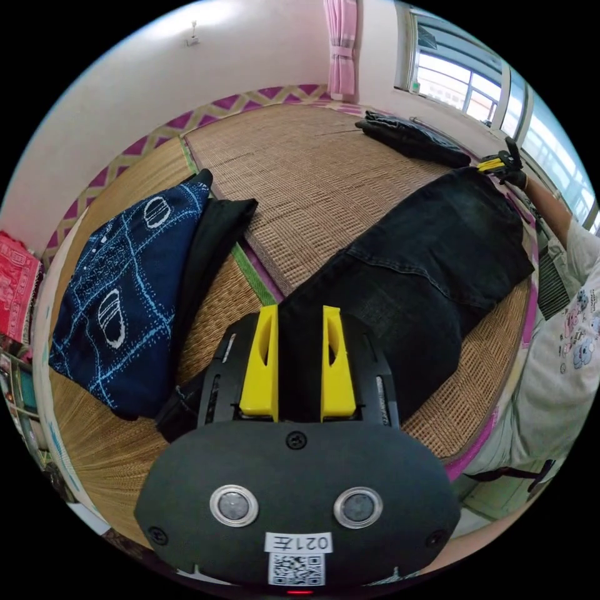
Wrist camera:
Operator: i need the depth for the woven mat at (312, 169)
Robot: 343mm.
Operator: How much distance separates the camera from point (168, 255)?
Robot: 166mm.
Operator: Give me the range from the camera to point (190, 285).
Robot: 185mm.
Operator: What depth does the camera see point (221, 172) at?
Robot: 363mm.
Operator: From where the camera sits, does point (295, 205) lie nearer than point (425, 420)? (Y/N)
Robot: N.
